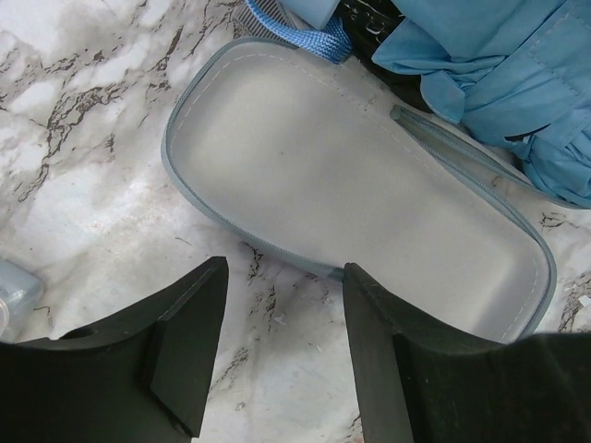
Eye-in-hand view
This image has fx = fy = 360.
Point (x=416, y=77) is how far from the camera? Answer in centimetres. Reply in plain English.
Roughly 14.0 cm.
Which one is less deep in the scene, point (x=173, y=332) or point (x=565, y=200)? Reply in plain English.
Point (x=173, y=332) is the nearer one.
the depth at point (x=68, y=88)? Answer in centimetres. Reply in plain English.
Around 15.4 cm.
